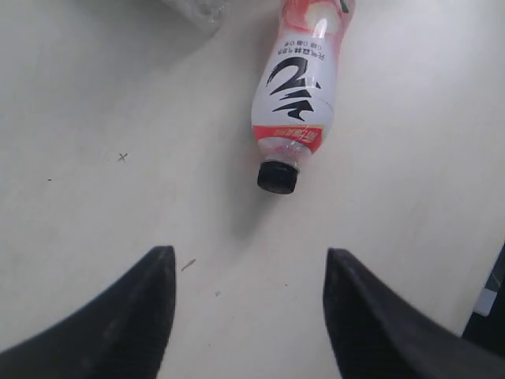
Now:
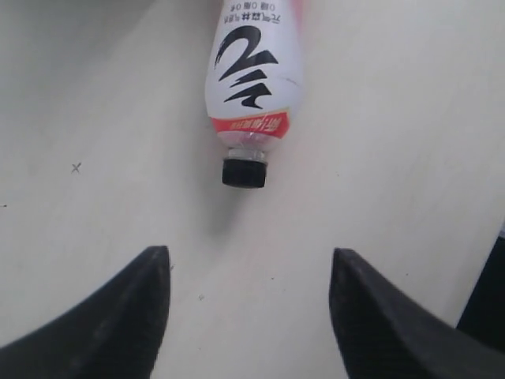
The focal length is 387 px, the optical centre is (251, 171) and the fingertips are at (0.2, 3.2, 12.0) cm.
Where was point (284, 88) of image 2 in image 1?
[323, 108]
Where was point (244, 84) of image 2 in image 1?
[291, 99]
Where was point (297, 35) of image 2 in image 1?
[335, 74]
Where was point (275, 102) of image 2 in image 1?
[315, 118]
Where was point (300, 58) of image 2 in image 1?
[335, 91]
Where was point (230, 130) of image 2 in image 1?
[273, 136]
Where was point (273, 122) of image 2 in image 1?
[310, 135]
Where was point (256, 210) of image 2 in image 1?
[279, 218]
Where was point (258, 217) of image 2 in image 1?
[280, 225]
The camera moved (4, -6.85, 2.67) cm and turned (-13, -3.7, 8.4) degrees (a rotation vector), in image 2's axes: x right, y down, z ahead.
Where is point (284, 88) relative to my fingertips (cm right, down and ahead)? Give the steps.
Match in image 1: (323, 108)
Lens distortion: small
Corrected for the turn = (323, 108) rotated by (13, 3.7, -8.4) degrees = (338, -2)
Disparity in y = -2 − 88 = -90 px
Pixels from centre = -2 − 171 = -173 px
Depth = (focal length × move down − pixels from centre × move ahead) ÷ disparity = (387 × (-6.85) − (-173) × 2.67) ÷ (-90) = (-2650.95 − (-461.91)) ÷ (-90) = -2189.04 ÷ (-90) = 24.3 cm
Right of the camera = (x − centre x) × depth ÷ focal length = (284 − 251) × 24.3 ÷ 387 = 2.1 cm
Down from the camera = (y − centre y) × depth ÷ focal length = (88 − 171) × 24.3 ÷ 387 = -5.2 cm
From the fingertips = (right, down, depth) − fingertips = (2.1, -5.2, 24.3) − (0.2, 3.2, 12.0) = (1.9, -8.4, 12.3) cm
Would closing now pinch that exact spot? no
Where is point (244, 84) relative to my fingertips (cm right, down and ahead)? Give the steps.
Match in image 1: (291, 99)
Lens distortion: small
Corrected for the turn = (291, 99) rotated by (13, 3.7, -8.4) degrees = (302, -6)
Disparity in y = -6 − 84 = -90 px
Pixels from centre = -6 − 171 = -177 px
Depth = (focal length × move down − pixels from centre × move ahead) ÷ disparity = (387 × (-6.85) − (-177) × 2.67) ÷ (-90) = (-2650.95 − (-472.59)) ÷ (-90) = -2178.36 ÷ (-90) = 24.2 cm
Right of the camera = (x − centre x) × depth ÷ focal length = (244 − 251) × 24.2 ÷ 387 = -0.4 cm
Down from the camera = (y − centre y) × depth ÷ focal length = (84 − 171) × 24.2 ÷ 387 = -5.4 cm
From the fingertips = (right, down, depth) − fingertips = (-0.4, -5.4, 24.2) − (0.2, 3.2, 12.0) = (-0.6, -8.6, 12.2) cm
Would closing now pinch that exact spot? no
